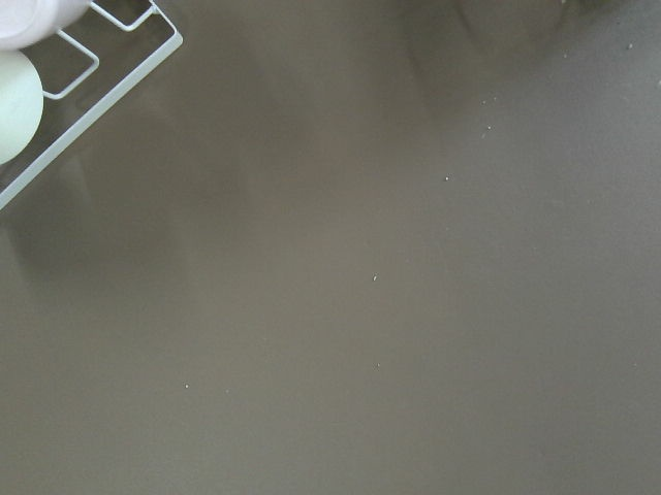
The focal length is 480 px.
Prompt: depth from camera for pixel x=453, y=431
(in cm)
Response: Approx. 35.4 cm

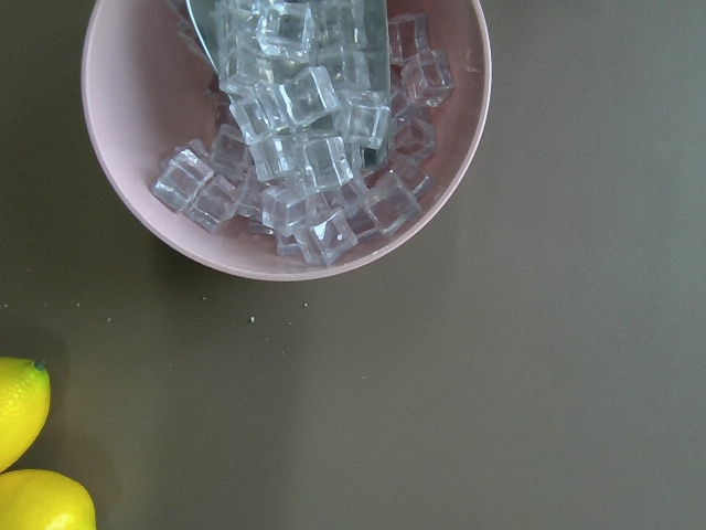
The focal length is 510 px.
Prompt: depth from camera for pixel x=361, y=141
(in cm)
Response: Approx. 25.4 cm

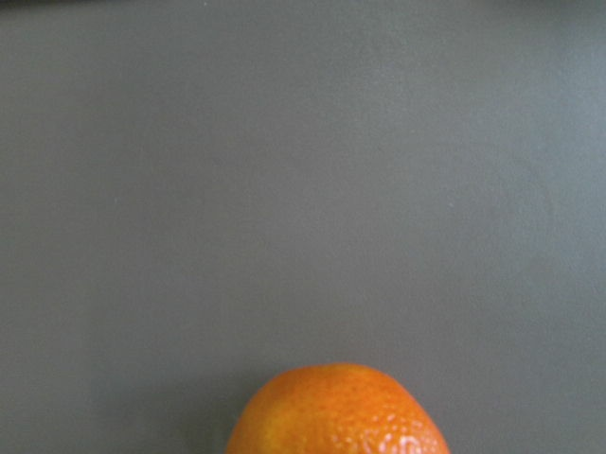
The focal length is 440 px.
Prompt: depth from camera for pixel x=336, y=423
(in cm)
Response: Approx. 12.0 cm

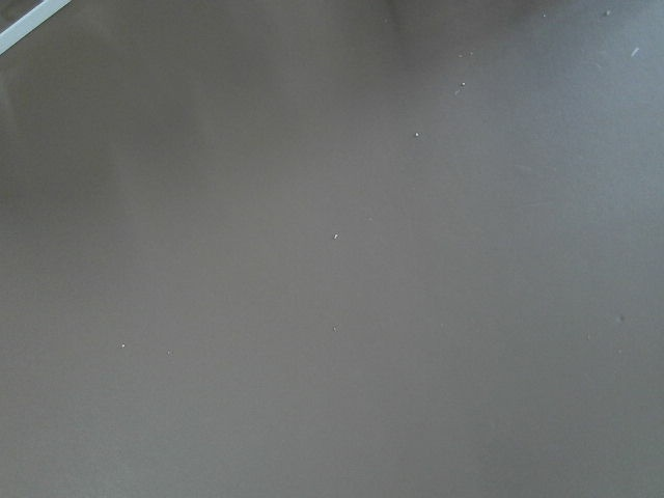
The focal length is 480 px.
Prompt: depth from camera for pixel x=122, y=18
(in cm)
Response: Approx. 31.4 cm

